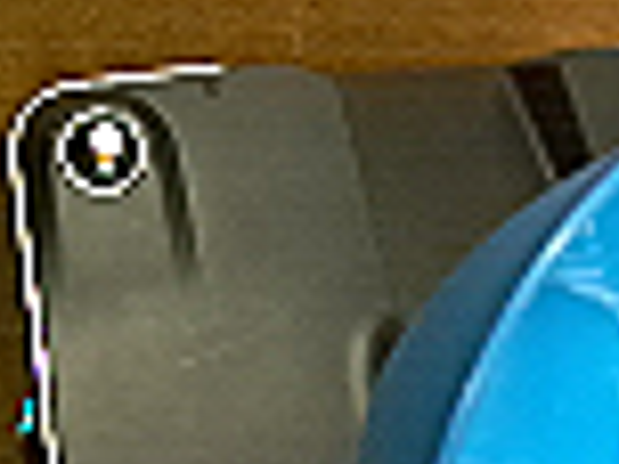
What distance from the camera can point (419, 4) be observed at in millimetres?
772

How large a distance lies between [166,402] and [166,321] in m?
0.05

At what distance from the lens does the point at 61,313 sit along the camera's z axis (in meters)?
0.43

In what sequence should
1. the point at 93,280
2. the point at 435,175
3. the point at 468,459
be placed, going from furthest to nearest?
the point at 435,175, the point at 93,280, the point at 468,459

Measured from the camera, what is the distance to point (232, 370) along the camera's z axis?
0.45 meters

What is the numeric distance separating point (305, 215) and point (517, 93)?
27.3 cm

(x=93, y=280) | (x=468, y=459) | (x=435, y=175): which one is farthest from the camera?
(x=435, y=175)

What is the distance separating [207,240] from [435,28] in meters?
0.40

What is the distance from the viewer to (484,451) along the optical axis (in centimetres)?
17.4

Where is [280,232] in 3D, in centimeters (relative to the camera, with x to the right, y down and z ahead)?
(-2.0, 0.0, 49.1)

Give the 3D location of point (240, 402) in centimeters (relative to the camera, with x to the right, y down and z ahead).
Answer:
(-4.3, 10.4, 44.5)

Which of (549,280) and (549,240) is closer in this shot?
(549,240)

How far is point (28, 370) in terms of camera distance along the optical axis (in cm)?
42.7

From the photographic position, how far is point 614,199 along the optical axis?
15.9 cm

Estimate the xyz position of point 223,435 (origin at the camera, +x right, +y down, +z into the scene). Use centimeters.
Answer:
(-5.2, 12.2, 43.6)

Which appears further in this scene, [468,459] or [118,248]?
[118,248]

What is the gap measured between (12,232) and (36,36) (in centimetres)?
25.6

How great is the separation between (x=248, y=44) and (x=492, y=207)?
10.57 inches

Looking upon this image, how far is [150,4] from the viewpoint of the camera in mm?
689

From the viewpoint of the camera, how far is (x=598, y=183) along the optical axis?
0.392 feet

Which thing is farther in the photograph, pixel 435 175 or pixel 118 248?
pixel 435 175

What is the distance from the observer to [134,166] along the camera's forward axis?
0.47 metres

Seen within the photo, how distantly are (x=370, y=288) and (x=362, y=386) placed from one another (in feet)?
0.21
